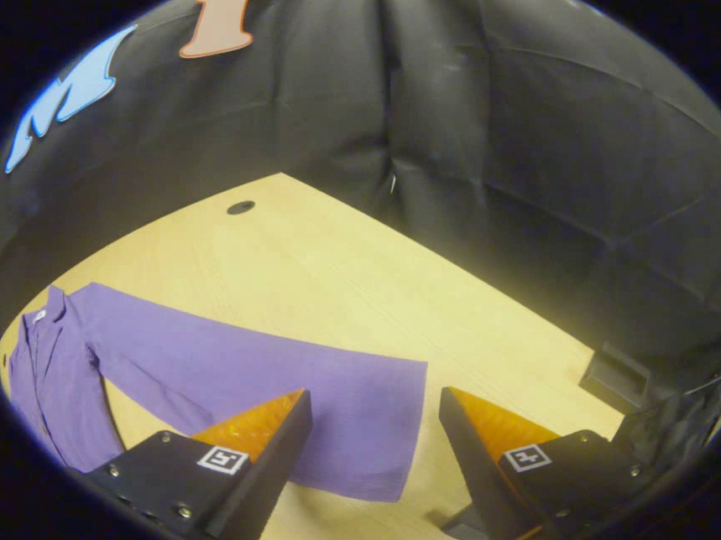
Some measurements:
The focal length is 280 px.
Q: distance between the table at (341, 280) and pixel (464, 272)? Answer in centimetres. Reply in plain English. The actual distance between the table at (341, 280) and pixel (464, 272) is close to 12.8 centimetres.
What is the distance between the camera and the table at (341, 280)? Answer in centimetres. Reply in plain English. The depth of the table at (341, 280) is 26.5 centimetres.
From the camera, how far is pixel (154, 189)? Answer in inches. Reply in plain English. From where the picture was taken, pixel (154, 189) is about 16.4 inches away.
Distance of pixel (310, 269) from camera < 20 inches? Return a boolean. true
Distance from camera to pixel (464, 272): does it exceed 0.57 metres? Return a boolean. false
